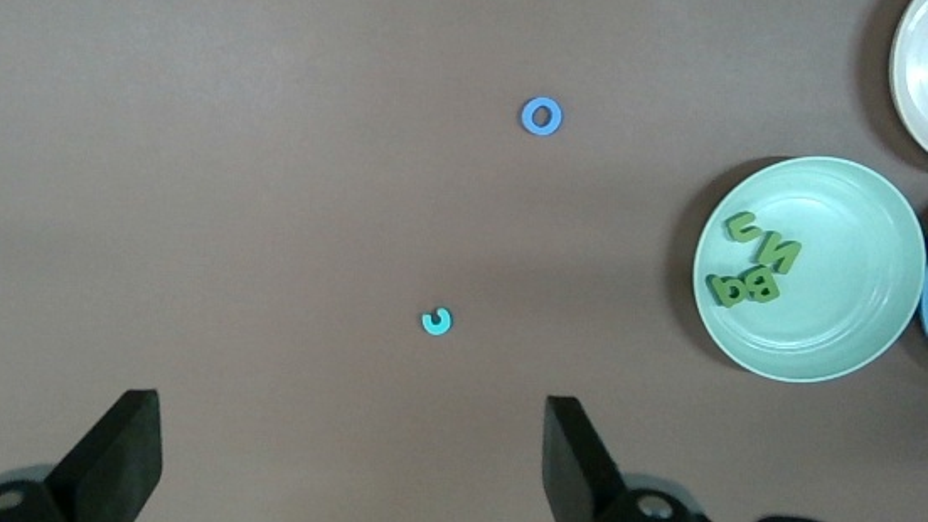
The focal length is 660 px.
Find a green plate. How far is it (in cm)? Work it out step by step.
Position in the image: (848, 298)
Edges: (761, 173), (858, 367)
Apparent span = sqrt((858 - 761)**2 + (367 - 173)**2) = 217 px
Real span ~ 19.2 cm
Depth = focal length * real span / apparent span = 660 * 19.2 / 217 = 58.4 cm
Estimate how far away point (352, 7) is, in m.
0.561
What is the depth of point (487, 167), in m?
0.574
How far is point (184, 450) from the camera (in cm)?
60.4
